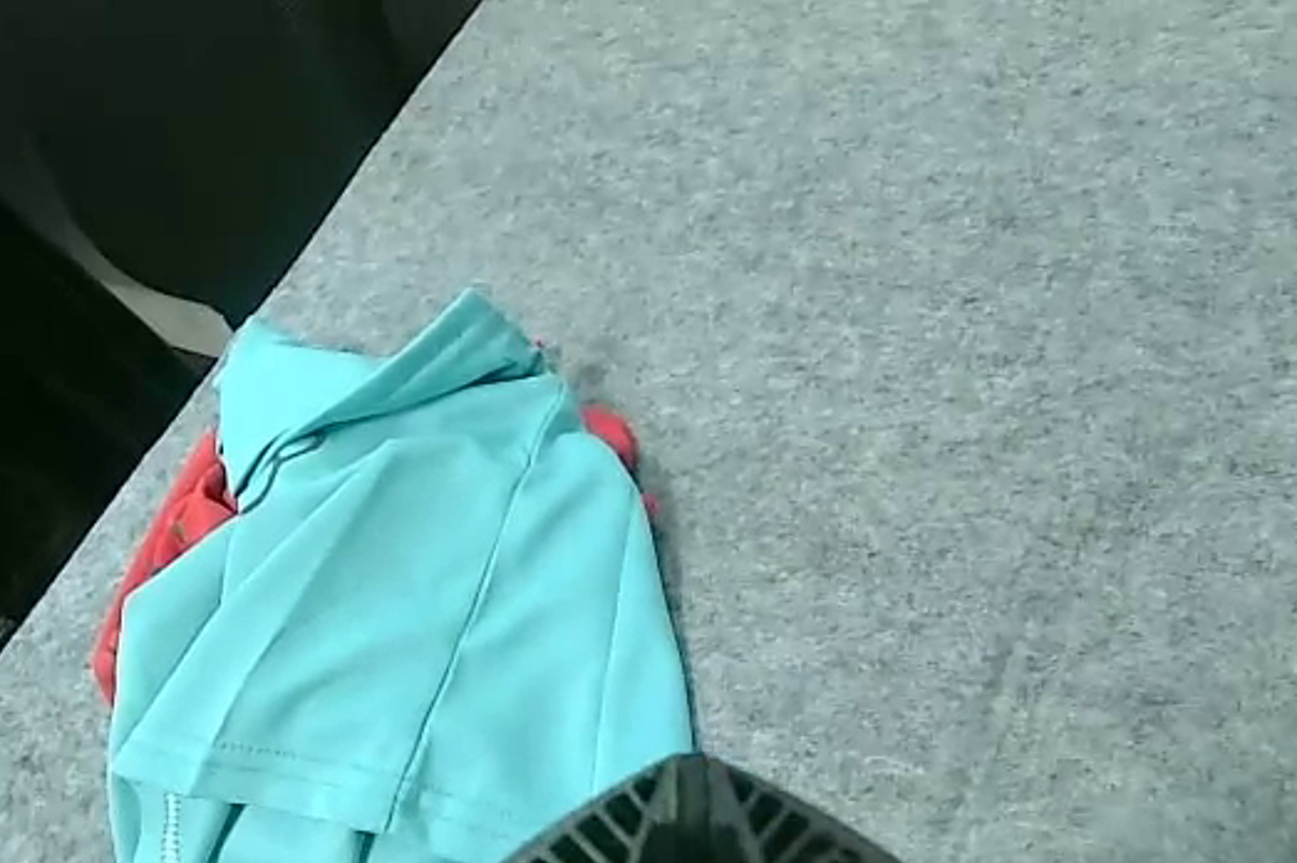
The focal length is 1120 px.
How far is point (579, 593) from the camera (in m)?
0.356
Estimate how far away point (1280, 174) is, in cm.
37.5
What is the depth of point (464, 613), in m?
0.351
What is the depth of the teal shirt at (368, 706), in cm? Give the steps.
True size ~ 17.5 cm
Edge pixels: (109, 724), (688, 686)
Apparent size = sqrt((688 - 109)**2 + (724 - 686)**2) = 580 px
Distance = focal length * true size / apparent size = 1120 * 17.5 / 580 = 33.8 cm
